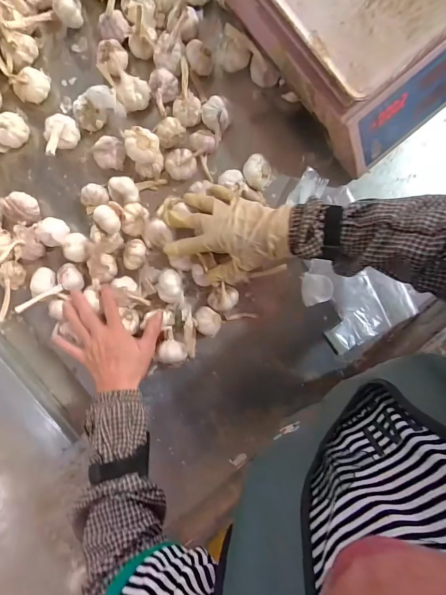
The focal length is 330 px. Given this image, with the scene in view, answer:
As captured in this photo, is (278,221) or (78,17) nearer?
(278,221)

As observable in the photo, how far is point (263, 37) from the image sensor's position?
0.45 meters

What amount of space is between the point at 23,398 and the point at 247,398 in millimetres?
360

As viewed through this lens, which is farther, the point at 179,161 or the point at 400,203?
the point at 179,161

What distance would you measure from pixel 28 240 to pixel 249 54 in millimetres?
435

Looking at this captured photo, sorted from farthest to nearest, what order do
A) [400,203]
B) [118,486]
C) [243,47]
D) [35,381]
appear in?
[35,381], [243,47], [118,486], [400,203]

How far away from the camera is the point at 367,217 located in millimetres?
367

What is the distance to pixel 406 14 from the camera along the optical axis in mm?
393

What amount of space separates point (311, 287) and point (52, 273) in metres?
0.40

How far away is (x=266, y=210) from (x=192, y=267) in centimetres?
13.9

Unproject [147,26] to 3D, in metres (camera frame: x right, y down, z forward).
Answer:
(-0.111, -0.397, 0.489)

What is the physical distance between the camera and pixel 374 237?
36.2 centimetres

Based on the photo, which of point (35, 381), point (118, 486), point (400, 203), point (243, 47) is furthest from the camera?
point (35, 381)

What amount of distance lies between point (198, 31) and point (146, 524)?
69.5 cm

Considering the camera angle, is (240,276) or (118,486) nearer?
(118,486)

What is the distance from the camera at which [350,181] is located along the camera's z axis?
520 mm

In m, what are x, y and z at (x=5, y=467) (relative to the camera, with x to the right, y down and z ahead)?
(-0.367, 0.287, 0.563)

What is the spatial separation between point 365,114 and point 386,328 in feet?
1.03

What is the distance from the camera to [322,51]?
0.40 metres

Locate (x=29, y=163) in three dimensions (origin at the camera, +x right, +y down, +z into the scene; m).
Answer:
(-0.309, -0.213, 0.532)

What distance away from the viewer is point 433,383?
260 mm

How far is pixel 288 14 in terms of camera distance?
0.39 metres

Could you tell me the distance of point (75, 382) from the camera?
1.842 ft
